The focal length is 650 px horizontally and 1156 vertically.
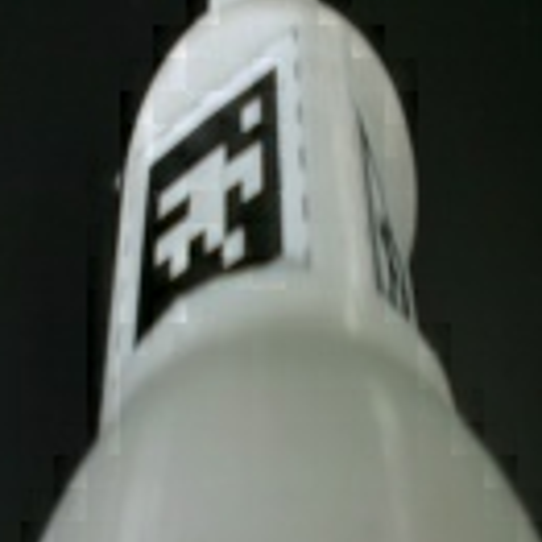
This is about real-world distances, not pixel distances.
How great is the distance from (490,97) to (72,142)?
130 millimetres

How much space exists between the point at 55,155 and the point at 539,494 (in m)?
0.148

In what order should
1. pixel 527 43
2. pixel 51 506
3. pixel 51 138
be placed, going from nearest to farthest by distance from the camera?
pixel 51 506 → pixel 51 138 → pixel 527 43

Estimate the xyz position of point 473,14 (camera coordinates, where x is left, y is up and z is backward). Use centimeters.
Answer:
(-6.6, 4.7, -22.0)

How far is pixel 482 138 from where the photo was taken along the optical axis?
0.691ft

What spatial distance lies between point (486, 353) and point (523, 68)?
58 millimetres

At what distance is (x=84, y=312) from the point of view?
178mm

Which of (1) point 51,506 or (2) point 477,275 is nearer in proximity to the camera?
(1) point 51,506

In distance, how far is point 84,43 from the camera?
195 millimetres

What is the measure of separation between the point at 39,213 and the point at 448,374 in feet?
0.394

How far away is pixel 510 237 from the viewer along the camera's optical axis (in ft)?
0.672

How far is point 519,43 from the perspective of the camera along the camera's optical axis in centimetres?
22.1

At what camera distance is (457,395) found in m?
0.191

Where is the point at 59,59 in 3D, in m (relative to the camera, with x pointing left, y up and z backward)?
(0.063, 0.035, -0.193)

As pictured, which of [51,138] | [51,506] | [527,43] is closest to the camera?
[51,506]

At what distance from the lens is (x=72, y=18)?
7.74 inches

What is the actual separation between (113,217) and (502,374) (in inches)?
4.54

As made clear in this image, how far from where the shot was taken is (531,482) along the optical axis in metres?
0.189

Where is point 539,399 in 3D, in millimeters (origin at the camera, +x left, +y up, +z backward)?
(-78, -21, -195)

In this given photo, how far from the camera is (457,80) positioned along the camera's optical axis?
8.42 inches

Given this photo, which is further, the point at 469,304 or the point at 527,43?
the point at 527,43

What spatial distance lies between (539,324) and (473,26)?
0.192ft
